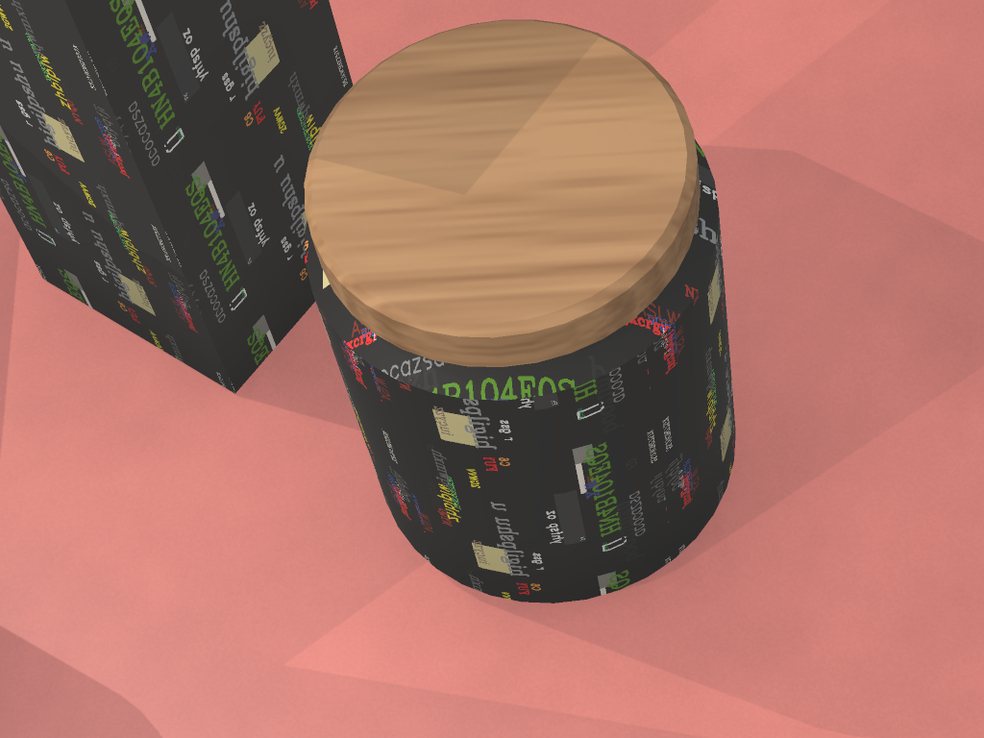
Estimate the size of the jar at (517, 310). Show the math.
Physical size ≈ 13.9 cm
Opposite edges: (496, 21), (540, 602)
Size in pixels = √((540 - 496)² + (602 - 21)²) = 583 px
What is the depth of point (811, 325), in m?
0.573
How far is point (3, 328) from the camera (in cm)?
60.6
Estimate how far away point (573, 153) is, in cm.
46.2
